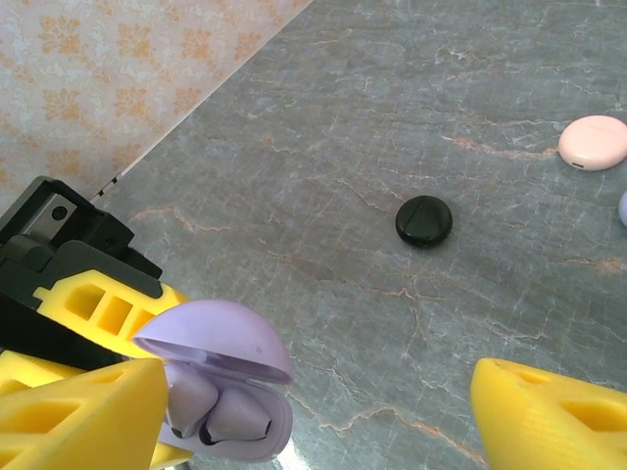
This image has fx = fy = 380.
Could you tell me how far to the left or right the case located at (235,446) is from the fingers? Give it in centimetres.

2.3 cm left.

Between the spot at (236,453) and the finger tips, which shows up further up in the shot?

In the shot, the finger tips appear further up.

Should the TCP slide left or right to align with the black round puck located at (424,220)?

Looks like right.

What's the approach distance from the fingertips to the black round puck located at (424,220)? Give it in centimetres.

It's 23.5 cm.

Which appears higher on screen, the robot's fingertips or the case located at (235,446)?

The robot's fingertips are higher in the photo.

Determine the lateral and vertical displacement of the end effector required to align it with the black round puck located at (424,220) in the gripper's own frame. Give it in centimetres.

Move the gripper 9.3 cm right and 6.5 cm down.

